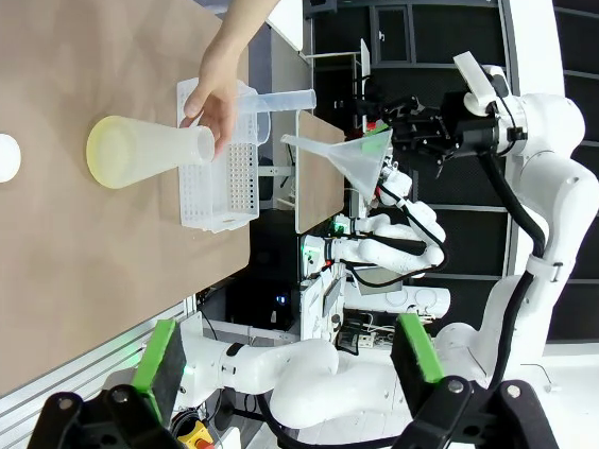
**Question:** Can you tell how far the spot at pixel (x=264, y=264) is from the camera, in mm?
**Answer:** About 2115 millimeters.

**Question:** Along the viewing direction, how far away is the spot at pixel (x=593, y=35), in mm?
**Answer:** About 3644 millimeters.

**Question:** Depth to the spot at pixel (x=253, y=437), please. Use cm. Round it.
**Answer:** About 308 centimeters.

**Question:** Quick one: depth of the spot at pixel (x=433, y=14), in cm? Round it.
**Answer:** About 459 centimeters.

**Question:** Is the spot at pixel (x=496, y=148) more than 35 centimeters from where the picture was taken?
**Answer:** Yes.

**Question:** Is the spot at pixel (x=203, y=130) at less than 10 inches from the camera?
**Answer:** No.

